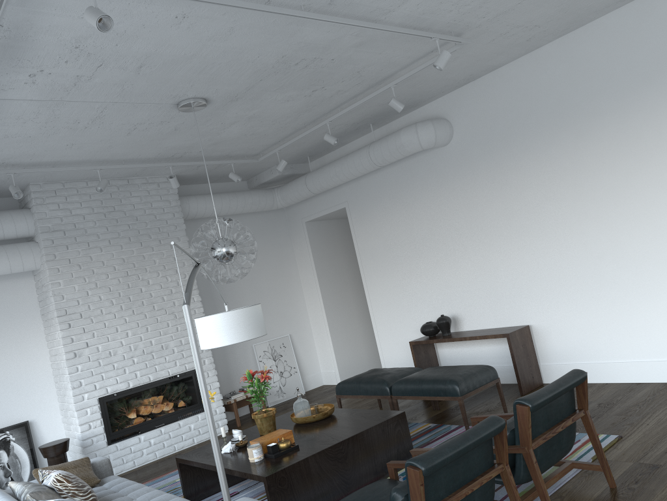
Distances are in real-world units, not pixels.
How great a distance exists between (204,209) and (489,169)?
362cm

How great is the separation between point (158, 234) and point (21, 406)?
236 centimetres

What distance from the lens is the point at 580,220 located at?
542cm

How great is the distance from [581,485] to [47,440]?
547 centimetres

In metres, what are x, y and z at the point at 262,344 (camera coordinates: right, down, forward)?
(-1.01, 1.33, 8.17)

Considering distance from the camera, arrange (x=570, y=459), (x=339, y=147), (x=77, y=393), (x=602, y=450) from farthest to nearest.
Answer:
1. (x=339, y=147)
2. (x=77, y=393)
3. (x=570, y=459)
4. (x=602, y=450)

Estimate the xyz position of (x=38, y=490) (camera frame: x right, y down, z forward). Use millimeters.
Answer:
(-1750, 1425, 3429)

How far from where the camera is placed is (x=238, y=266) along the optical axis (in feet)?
16.5

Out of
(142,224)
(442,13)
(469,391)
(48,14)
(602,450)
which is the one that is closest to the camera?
(48,14)

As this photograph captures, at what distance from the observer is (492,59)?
5.50m

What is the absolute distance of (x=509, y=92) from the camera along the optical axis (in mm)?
5790

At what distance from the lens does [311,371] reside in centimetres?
866

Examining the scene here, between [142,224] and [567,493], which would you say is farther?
[142,224]

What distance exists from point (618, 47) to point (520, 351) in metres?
2.92

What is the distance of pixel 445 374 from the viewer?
5.14m

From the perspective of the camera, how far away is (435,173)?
21.7 feet

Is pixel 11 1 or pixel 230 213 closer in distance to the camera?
pixel 11 1

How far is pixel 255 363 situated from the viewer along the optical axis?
26.5 ft

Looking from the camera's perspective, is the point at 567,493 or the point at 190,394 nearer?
the point at 567,493

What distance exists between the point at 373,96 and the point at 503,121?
4.54ft

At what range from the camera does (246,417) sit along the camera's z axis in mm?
7613

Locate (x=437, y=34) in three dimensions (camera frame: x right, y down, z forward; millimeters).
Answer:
(798, -1658, 4435)

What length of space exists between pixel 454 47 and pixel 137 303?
436 cm
